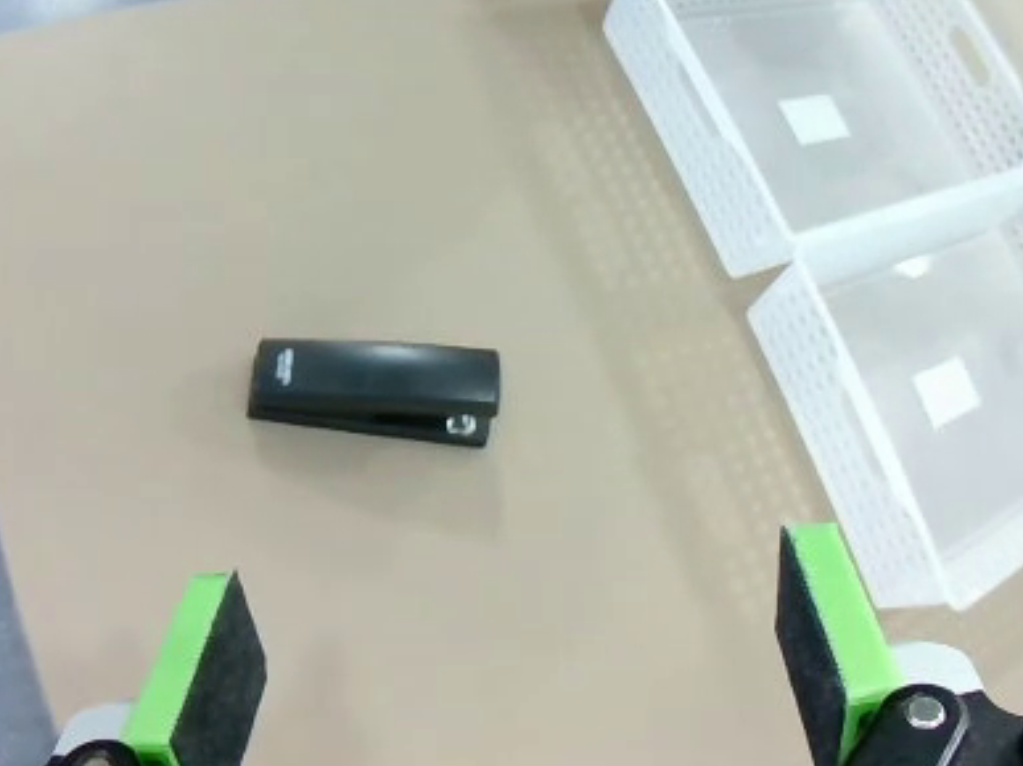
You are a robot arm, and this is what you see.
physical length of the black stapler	0.111 metres
